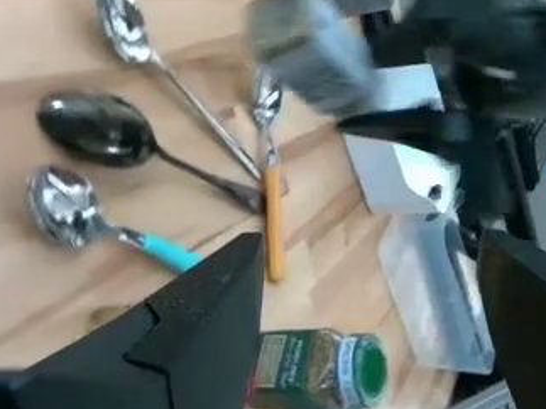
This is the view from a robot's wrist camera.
* **the jar seen at [322, 365] offset from the gripper tips along pointing direction:** 174 mm
* **gripper aim correction toward the jar seen at [322, 365]:** Left 12 mm, down 178 mm
